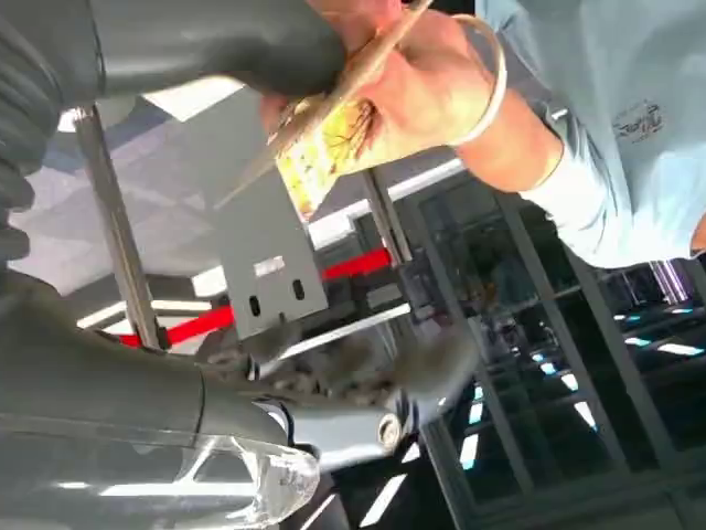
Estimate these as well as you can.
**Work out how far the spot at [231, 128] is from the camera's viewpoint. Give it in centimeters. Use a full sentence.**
The range from the camera to the spot at [231, 128] is 117.5 cm.

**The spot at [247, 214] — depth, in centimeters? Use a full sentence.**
The camera is separated from the spot at [247, 214] by 110.1 cm.

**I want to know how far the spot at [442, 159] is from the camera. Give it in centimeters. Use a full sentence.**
In this image, the depth of the spot at [442, 159] is roughly 335.4 cm.

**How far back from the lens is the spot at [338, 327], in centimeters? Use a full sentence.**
The spot at [338, 327] appears at a camera distance of 94.9 cm.

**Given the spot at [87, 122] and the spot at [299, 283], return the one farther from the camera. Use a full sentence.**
In terms of distance to the camera, between the spot at [87, 122] and the spot at [299, 283] the larger belongs to the spot at [87, 122].

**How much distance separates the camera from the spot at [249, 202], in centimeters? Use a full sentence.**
In this image, the depth of the spot at [249, 202] is roughly 110.9 cm.

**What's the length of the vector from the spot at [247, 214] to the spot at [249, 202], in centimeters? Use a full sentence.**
The real-world distance between the spot at [247, 214] and the spot at [249, 202] is approximately 3.0 cm.

